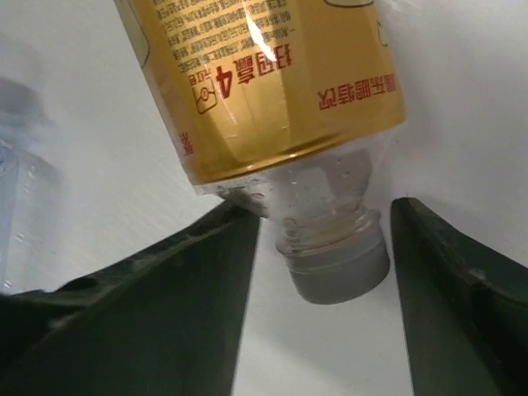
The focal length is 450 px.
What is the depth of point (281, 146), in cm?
9.7
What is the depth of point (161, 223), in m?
0.18
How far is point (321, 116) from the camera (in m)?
0.10
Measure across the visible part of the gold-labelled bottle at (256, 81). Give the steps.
Real size ≈ 5.6 cm
Edge pixels: (164, 118), (382, 31)
Size in the image = √((382 - 164)² + (118 - 31)²) = 235 px
